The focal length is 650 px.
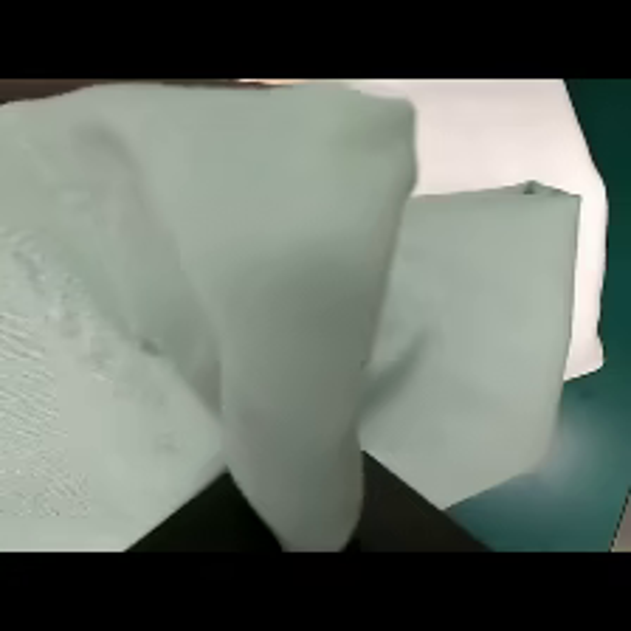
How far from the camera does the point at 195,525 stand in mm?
111

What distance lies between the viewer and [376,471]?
0.451 feet

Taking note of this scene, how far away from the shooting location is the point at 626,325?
1.310ft

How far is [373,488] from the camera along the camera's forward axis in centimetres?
12.9

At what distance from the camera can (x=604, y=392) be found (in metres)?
0.41

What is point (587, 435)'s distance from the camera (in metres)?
0.42

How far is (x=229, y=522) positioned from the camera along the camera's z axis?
11.3 cm
